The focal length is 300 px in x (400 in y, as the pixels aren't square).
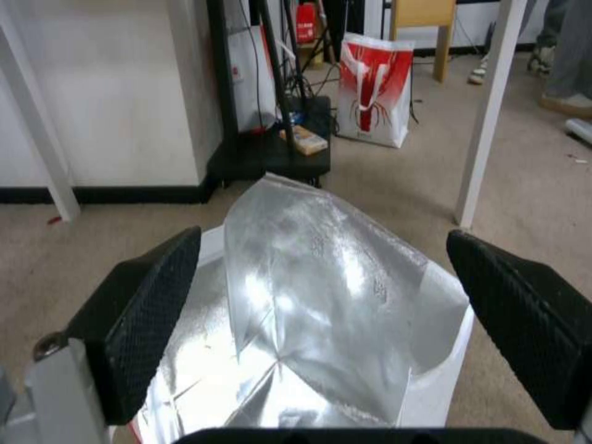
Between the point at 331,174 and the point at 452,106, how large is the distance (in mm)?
943

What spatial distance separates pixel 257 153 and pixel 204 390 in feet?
2.514

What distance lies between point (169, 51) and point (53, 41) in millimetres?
331

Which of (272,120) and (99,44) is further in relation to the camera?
(272,120)

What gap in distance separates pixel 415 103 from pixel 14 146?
5.760ft

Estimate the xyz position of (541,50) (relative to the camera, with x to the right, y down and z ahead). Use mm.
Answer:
(1629, -868, 1966)

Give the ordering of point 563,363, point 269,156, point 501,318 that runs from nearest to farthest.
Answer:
1. point 563,363
2. point 501,318
3. point 269,156

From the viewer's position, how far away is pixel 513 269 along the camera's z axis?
0.088 metres

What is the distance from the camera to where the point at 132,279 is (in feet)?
0.262

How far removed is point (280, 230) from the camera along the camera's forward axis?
0.417 m

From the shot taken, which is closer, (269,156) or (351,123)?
(269,156)

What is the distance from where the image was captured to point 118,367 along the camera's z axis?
2.66 inches

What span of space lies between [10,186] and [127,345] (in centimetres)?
138.0

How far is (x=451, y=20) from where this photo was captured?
5.914 ft

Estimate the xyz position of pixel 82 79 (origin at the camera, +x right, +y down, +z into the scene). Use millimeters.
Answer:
(-626, -317, 862)

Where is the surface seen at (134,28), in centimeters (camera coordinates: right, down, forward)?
(-43.8, -39.5, 79.6)

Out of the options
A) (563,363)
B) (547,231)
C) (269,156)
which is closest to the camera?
(563,363)

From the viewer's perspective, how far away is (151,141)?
3.038 feet

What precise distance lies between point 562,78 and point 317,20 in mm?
1670

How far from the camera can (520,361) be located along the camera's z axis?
0.084m

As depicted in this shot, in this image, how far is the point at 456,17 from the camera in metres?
2.457

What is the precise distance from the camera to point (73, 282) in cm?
76.1

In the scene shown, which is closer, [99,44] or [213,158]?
[99,44]
